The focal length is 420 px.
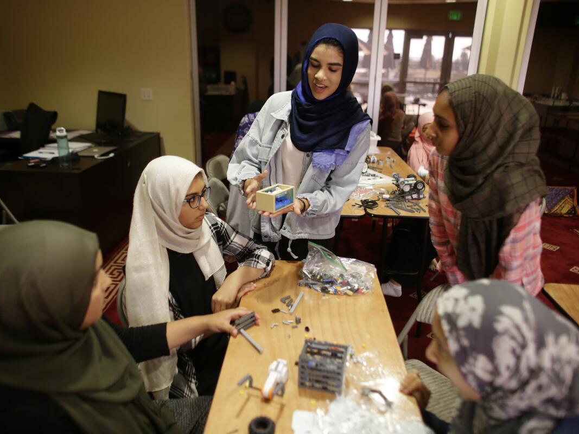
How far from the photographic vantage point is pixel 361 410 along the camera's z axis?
1102 mm

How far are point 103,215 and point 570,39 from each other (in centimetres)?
549

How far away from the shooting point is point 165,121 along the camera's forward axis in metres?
4.69

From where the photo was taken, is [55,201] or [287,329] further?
[55,201]

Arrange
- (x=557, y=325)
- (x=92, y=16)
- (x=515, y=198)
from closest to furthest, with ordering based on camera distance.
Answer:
(x=557, y=325), (x=515, y=198), (x=92, y=16)

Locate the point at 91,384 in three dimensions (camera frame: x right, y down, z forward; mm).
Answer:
(-452, 384, 952)

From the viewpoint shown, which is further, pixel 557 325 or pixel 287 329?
pixel 287 329

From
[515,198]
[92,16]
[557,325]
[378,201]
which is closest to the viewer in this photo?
[557,325]

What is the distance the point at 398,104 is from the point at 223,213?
2.75m

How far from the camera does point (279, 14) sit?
4.60 meters

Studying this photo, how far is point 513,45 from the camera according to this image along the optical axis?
14.8 ft

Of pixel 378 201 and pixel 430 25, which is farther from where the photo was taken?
pixel 430 25

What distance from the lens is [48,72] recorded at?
15.0ft

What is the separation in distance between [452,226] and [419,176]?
1.95 metres

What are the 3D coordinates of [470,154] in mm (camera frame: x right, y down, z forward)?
(585, -203, 1381)

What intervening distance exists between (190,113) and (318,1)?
1.90m

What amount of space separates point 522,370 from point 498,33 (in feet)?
15.4

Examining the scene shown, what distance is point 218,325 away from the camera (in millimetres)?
1401

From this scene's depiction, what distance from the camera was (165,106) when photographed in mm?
4639

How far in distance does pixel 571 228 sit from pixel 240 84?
156 inches

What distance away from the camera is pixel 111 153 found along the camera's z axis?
12.1 feet

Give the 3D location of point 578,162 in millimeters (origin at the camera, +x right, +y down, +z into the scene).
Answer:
(3573, -675, 5309)

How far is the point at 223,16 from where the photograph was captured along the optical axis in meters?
4.75
